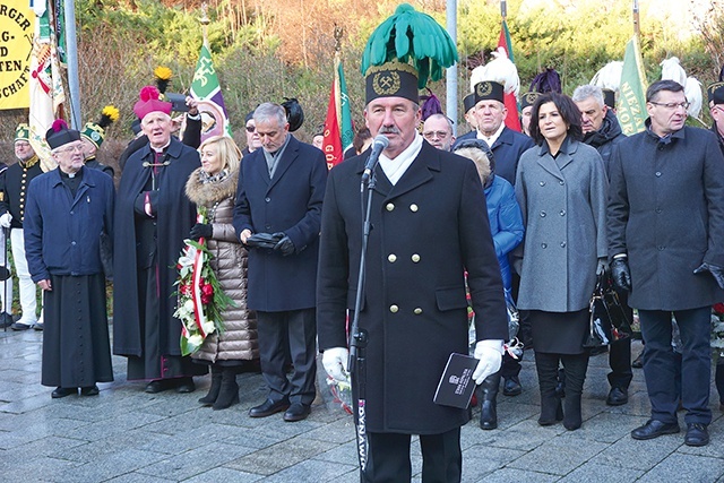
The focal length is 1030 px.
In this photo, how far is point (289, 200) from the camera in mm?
6762

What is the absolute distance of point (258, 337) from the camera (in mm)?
6980

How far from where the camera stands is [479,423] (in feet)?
20.9

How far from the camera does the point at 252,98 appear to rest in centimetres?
1989

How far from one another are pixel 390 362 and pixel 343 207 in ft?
2.05

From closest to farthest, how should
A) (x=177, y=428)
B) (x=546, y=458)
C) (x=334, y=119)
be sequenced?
(x=546, y=458) → (x=177, y=428) → (x=334, y=119)

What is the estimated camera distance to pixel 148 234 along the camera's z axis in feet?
25.0

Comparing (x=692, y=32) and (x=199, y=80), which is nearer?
(x=199, y=80)

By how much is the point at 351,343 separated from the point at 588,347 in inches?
113

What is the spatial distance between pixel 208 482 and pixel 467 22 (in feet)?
54.0

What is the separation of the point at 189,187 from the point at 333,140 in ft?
11.6

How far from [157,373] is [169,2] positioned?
73.2ft

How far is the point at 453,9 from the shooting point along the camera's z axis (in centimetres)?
1086

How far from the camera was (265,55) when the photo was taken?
21.5 metres

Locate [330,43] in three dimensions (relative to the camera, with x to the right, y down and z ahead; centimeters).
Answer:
(-68, -433, 2256)

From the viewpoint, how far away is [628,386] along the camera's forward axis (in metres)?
6.93

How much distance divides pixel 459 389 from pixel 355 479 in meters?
1.67

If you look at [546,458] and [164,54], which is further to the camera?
[164,54]

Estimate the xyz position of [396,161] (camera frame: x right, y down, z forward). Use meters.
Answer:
(0.13, -0.31, 3.97)

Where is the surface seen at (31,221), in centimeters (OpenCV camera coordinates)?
(-251, -15, 784)

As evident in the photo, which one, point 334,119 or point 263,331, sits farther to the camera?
point 334,119

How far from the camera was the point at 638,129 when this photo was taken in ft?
33.2

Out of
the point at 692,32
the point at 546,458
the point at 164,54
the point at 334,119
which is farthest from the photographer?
the point at 164,54
